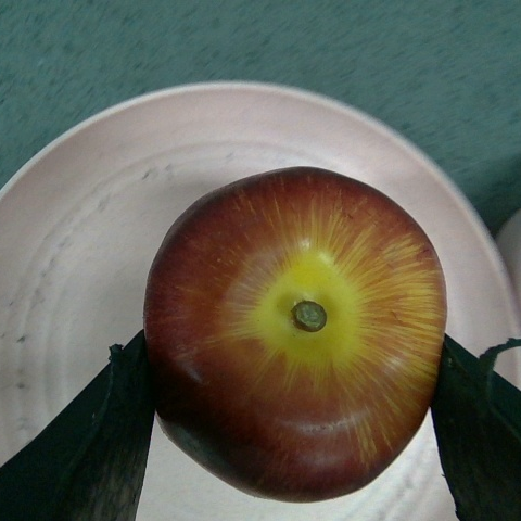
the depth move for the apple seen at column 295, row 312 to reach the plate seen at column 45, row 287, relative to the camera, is farther
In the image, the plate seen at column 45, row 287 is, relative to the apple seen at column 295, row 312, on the left.
